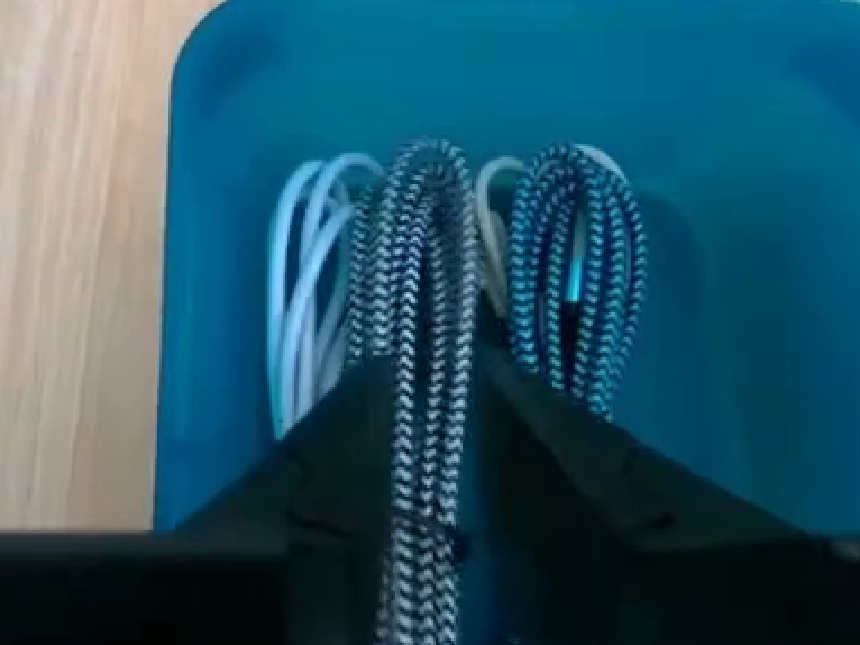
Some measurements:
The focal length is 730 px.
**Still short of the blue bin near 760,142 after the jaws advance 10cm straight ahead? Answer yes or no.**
No

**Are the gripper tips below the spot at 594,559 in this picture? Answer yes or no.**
No

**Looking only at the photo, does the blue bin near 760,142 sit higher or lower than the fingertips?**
Higher

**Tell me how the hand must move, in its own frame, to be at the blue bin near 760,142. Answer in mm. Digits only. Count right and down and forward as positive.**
(+74, -24, +56)

